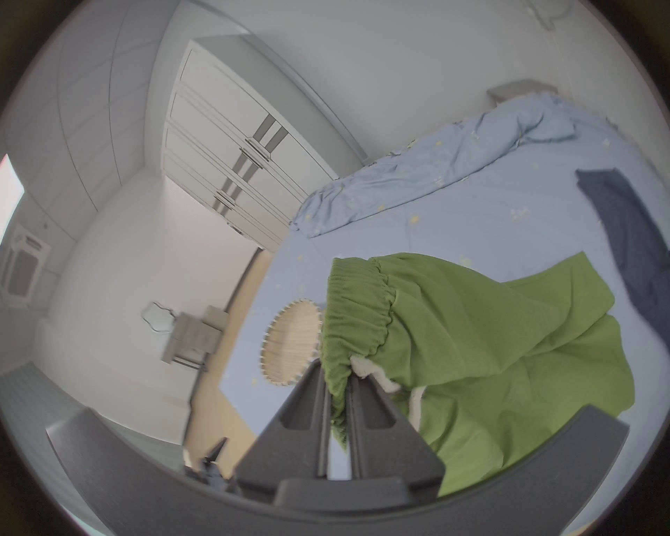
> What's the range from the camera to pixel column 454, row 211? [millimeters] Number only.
430
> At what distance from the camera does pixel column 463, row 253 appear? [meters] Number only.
0.362
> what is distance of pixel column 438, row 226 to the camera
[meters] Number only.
0.453
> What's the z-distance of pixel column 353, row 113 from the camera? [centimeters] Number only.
114.4
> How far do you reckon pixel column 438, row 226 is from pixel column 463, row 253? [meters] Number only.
0.123
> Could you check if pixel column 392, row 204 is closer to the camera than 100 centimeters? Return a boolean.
True
